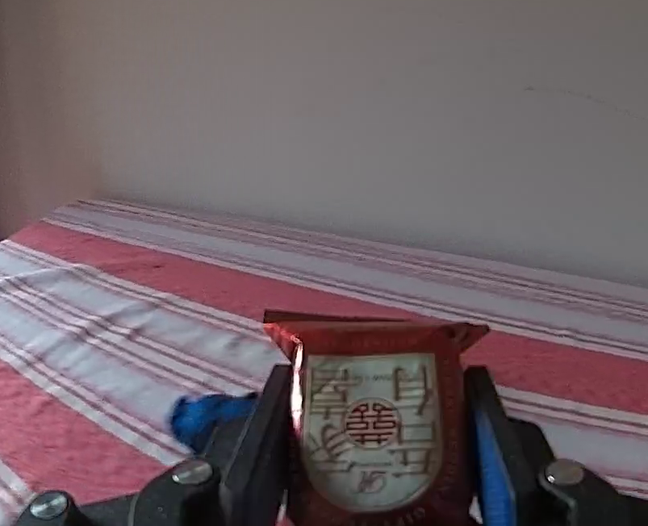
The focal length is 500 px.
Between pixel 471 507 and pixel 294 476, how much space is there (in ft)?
0.126

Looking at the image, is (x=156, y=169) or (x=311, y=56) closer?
(x=311, y=56)

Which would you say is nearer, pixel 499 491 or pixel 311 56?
pixel 499 491

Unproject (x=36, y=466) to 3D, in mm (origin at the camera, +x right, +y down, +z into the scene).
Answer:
(-147, 101, 203)

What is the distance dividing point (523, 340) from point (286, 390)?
0.222 meters

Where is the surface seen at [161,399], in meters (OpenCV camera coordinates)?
(-0.089, 0.074, 0.251)

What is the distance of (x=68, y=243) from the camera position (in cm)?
43.5

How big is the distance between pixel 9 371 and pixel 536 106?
402mm

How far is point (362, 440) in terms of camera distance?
97mm

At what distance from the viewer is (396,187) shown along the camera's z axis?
393 mm

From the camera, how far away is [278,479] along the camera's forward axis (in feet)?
0.299

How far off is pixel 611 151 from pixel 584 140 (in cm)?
2.2

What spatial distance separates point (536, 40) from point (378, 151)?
0.151 metres

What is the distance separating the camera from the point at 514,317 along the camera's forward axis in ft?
1.018

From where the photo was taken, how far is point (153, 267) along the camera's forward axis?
15.22 inches

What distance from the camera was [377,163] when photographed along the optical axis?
39.1 centimetres

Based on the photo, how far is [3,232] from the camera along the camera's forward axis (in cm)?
70.2

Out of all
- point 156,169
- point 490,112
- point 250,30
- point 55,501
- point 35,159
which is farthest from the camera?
point 35,159

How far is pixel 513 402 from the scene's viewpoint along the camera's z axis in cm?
23.8

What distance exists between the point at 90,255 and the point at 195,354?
19.0cm

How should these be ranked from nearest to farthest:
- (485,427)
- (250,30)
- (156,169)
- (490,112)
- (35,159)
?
(485,427), (490,112), (250,30), (156,169), (35,159)

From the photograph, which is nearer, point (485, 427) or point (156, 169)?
point (485, 427)

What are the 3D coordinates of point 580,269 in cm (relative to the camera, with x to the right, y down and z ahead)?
(20.2, 0.6, 35.4)
